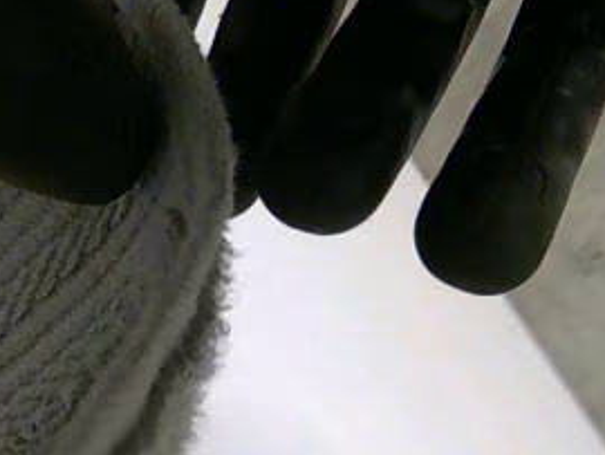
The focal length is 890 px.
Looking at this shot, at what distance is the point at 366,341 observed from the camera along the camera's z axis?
56.6cm

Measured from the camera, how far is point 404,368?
578mm

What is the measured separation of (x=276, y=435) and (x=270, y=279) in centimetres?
10.8

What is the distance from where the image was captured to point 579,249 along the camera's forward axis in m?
0.71

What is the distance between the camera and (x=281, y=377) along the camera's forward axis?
49.4 cm

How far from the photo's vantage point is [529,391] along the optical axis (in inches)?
26.21

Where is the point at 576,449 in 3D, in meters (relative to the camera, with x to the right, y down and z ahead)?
(0.200, 0.164, 0.661)

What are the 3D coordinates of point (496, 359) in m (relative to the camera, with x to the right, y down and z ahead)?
(0.141, 0.098, 0.661)

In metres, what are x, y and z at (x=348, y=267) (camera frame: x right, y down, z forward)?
(0.030, 0.028, 0.601)

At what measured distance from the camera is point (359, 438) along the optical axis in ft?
1.67

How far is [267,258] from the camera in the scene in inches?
21.68

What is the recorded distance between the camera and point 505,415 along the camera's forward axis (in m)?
0.62

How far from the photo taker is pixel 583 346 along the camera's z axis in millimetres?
707
